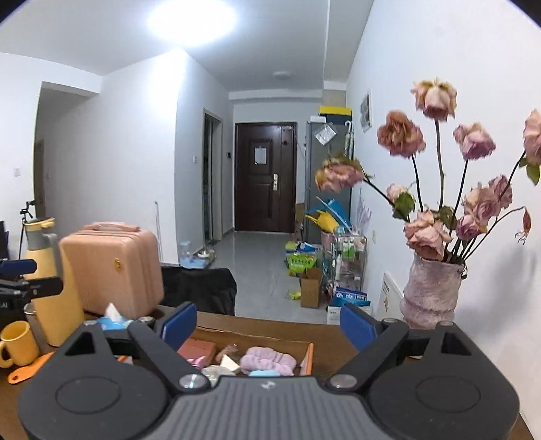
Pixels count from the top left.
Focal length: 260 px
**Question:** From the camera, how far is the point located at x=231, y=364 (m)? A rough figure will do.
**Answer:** 0.4

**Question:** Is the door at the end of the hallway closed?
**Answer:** Yes, it is closed.

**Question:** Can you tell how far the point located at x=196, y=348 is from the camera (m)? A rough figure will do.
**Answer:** 0.5

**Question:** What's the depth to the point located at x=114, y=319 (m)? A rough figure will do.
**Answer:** 0.5

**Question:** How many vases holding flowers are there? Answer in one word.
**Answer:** One

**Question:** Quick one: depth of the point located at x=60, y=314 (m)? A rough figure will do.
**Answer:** 0.4

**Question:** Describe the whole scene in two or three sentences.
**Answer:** Two large black gripper fingers reach in over a brown table that holds an open box of mixed items, a pinkish-tan case and a vase of dried-looking flowers. Behind the table, a white-walled room leads to a hallway with a shelf of clutter on the right. A closed dark door stands at the far end.

